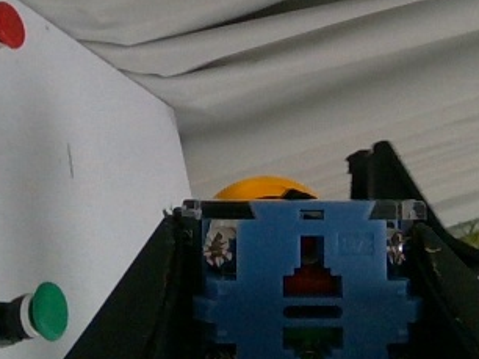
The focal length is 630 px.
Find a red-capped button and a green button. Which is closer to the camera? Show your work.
Red-capped button: pixel (5, 21), depth ≈ 47.7 cm
Green button: pixel (47, 311), depth ≈ 41.5 cm
Comparison: 41.5 < 47.7
Closer: green button
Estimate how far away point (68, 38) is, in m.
0.730
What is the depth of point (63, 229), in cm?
59.6
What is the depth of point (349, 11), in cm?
73.0
